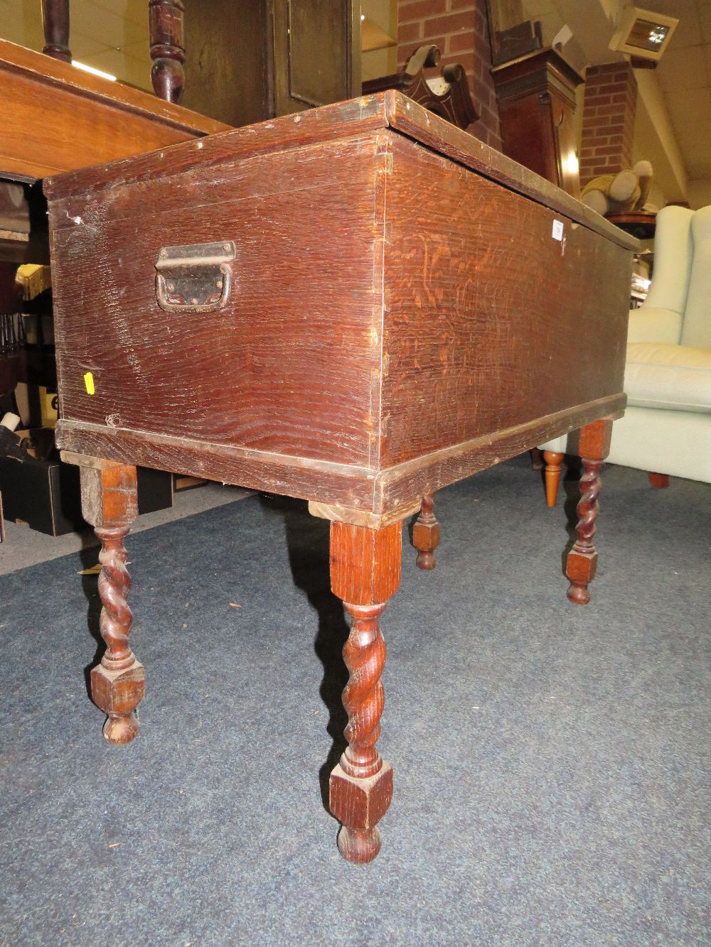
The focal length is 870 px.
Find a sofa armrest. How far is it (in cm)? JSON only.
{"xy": [654, 326], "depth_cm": 256.5}
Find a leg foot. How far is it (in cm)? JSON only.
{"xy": [363, 688], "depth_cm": 105.4}
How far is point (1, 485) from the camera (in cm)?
220.6
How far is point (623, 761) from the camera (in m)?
1.288
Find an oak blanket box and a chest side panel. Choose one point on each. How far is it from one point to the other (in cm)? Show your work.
Oak blanket box: pixel (329, 353), depth ≈ 97.1 cm
Chest side panel: pixel (264, 321), depth ≈ 100.8 cm
Difference in the image plane ≈ 8.7 cm
Depth difference = 100.8 − 97.1 = 3.7 cm
Distance = √(difference in the image plane² + depth difference²) = √(8.7² + 3.7²) = 9.5 cm
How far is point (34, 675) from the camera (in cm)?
145.4
